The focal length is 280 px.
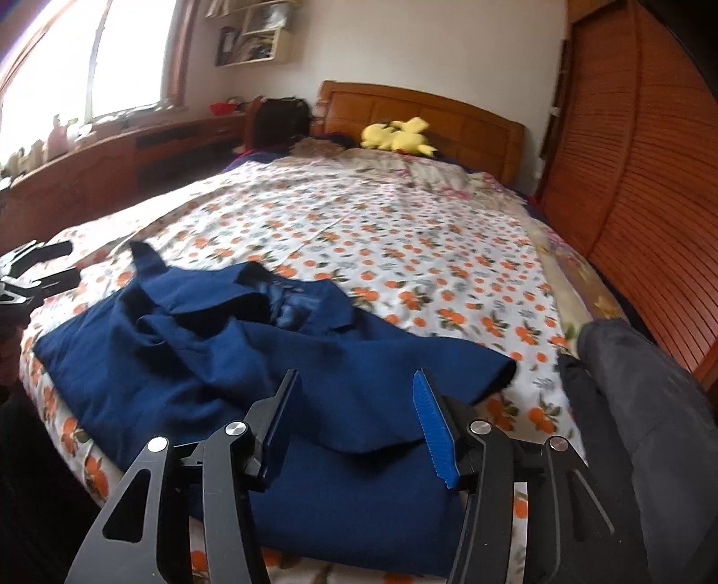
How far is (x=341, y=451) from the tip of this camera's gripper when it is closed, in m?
0.06

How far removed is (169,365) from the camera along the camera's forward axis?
0.652 ft

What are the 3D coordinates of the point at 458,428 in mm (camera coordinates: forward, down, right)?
(72, 36, 29)

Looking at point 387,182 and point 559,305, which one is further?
point 387,182

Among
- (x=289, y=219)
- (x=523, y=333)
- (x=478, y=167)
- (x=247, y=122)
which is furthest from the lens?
(x=478, y=167)

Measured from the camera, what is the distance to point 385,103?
151.4cm

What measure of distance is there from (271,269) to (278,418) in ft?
1.30

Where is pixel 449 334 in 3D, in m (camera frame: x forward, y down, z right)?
(0.374, 0.040, 0.127)

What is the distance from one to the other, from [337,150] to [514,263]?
4.341 ft

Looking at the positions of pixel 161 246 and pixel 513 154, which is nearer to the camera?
pixel 161 246

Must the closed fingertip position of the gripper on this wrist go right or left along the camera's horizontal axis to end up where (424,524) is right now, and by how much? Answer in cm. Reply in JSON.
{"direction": "right", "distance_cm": 3.6}

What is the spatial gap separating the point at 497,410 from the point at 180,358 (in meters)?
0.33

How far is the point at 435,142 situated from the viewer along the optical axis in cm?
155.8

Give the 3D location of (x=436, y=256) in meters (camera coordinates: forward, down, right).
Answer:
(0.565, -0.105, 0.163)

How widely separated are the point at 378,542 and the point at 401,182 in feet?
3.95

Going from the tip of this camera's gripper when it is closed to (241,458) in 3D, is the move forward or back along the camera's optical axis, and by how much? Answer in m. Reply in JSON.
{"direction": "back", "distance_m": 0.066}

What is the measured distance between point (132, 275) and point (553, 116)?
7.454 feet

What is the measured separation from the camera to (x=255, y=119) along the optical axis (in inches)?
42.31

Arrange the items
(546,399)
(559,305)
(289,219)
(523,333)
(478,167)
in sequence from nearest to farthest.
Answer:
1. (546,399)
2. (523,333)
3. (559,305)
4. (289,219)
5. (478,167)

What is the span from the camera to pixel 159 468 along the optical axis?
0.159 feet

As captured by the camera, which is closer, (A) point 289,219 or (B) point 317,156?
(A) point 289,219

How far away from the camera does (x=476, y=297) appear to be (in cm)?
46.5

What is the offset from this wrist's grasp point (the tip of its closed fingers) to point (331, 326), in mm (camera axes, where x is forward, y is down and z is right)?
(198, -12, -35)

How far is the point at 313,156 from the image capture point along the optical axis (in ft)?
4.43

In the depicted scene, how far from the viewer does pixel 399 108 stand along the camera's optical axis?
4.949ft

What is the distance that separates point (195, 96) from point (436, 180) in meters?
1.89

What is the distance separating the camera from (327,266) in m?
0.47
